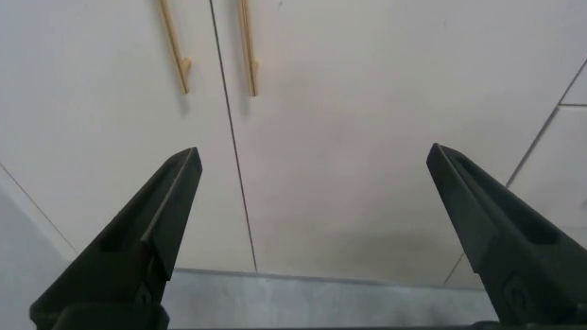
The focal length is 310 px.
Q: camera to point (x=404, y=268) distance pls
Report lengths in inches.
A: 23.9 inches
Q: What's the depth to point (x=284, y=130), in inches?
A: 15.5 inches
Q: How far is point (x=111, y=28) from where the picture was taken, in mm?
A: 318 millimeters
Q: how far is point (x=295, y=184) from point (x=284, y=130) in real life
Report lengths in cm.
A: 10.1 centimeters
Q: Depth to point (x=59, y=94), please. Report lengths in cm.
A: 37.8 centimeters
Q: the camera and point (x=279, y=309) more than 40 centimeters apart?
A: Yes
